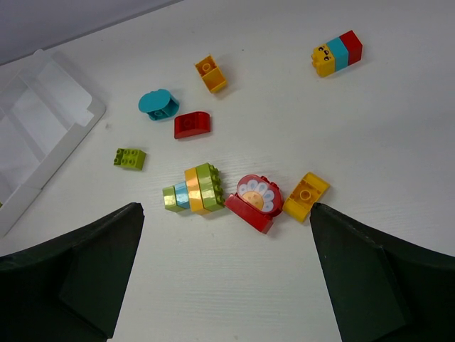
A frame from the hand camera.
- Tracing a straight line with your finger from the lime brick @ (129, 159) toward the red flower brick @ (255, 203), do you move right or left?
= right
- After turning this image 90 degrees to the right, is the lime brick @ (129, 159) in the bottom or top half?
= top
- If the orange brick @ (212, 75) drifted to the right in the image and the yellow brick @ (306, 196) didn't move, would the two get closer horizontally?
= yes
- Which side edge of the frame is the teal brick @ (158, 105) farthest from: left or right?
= right
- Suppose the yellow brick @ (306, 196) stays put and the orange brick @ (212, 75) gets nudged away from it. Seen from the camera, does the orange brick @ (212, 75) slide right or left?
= left
